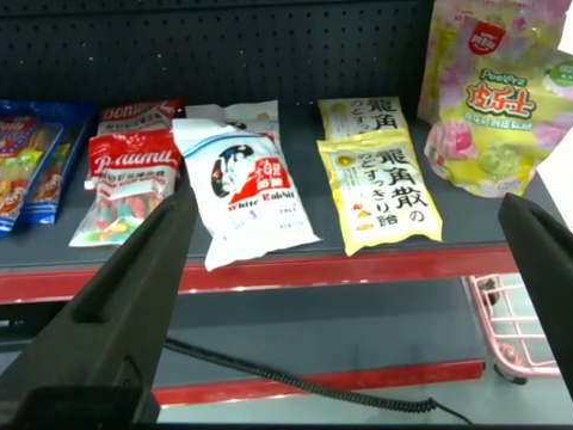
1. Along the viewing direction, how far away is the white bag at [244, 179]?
roughly 18.7 inches
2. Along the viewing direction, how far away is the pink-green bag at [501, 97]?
roughly 16.6 inches
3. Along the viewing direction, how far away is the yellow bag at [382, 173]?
roughly 19.7 inches
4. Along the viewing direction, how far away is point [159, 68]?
roughly 22.9 inches
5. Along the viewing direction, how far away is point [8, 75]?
roughly 23.2 inches
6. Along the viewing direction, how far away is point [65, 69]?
roughly 22.9 inches
